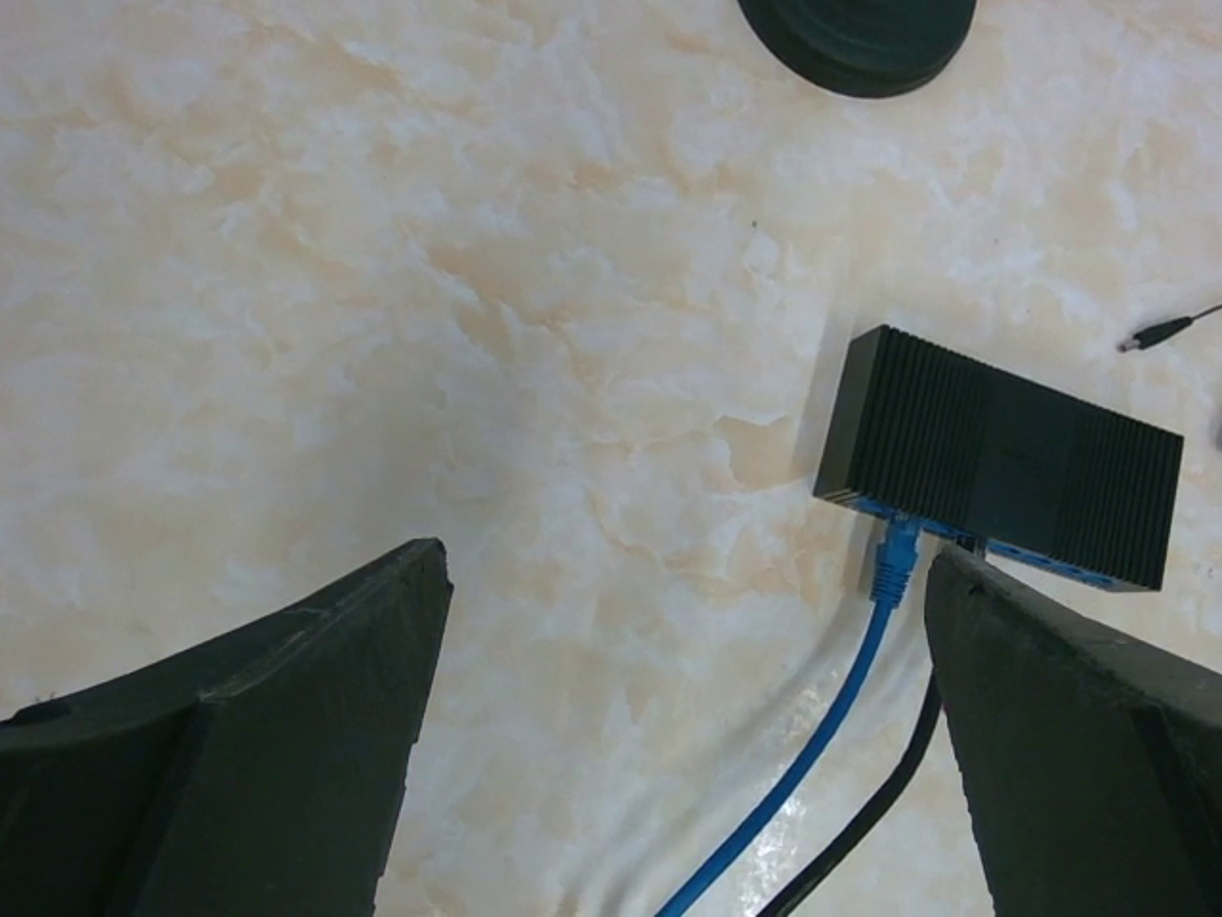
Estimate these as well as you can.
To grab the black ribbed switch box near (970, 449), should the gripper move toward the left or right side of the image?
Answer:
right
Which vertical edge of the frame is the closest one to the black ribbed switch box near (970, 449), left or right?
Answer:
right
